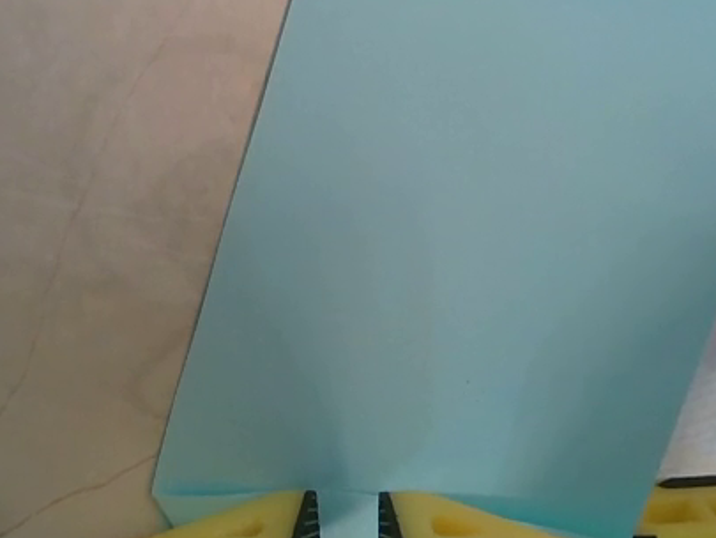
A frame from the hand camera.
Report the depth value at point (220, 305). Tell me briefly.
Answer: Point (220, 305) sits about 76 millimeters away.
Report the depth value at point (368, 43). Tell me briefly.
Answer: Point (368, 43) sits about 81 millimeters away.
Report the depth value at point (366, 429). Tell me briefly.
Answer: Point (366, 429) sits about 97 millimeters away.
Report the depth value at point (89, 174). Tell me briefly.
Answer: Point (89, 174) sits about 62 millimeters away.
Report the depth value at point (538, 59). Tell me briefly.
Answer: Point (538, 59) sits about 100 millimeters away.
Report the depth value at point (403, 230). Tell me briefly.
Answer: Point (403, 230) sits about 92 millimeters away.
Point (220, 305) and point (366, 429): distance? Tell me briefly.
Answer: About 32 millimeters.
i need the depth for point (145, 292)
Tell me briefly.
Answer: About 69 millimeters from the camera.
